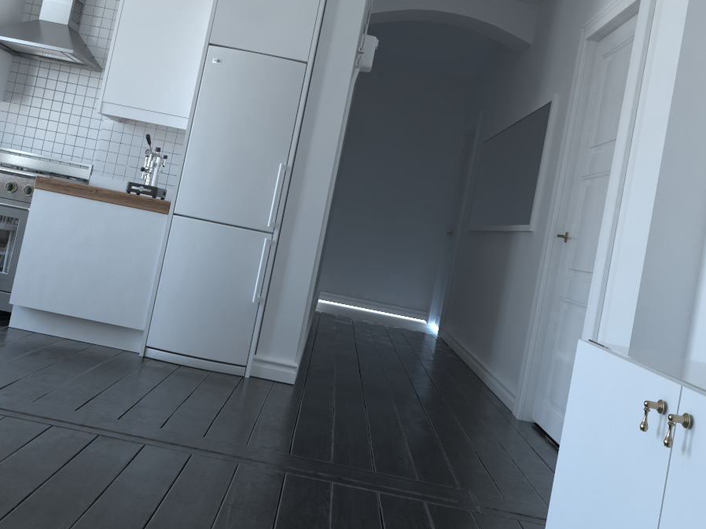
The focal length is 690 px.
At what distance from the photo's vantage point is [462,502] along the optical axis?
268 cm

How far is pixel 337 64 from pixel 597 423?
2.72 m

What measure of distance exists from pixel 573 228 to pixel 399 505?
7.23ft

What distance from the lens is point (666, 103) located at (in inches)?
100.0

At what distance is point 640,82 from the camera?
10.8ft

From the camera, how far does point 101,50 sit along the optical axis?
183 inches

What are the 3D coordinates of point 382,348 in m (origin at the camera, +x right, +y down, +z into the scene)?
(0.25, 0.70, 5.93)

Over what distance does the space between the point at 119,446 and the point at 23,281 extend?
5.87 feet

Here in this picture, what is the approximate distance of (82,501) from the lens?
2047 mm

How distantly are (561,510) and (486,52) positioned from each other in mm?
6192

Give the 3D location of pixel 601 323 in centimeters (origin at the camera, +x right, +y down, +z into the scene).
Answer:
(117, 27, 334)

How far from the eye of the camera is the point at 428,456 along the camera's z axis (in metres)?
3.18

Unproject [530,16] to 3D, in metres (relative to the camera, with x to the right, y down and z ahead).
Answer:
(1.50, -2.10, 5.71)

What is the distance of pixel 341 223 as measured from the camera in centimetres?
877

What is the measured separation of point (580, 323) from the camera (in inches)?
147

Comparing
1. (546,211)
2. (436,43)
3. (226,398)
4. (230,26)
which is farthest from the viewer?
(436,43)

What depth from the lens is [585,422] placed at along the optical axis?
1.89 metres

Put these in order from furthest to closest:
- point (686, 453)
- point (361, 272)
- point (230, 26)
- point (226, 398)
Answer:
point (361, 272), point (230, 26), point (226, 398), point (686, 453)

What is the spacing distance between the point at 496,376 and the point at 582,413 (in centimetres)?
309

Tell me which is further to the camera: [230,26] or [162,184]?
[162,184]

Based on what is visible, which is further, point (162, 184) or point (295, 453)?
point (162, 184)

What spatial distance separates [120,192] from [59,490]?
2.12 meters

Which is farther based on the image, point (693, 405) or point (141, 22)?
point (141, 22)
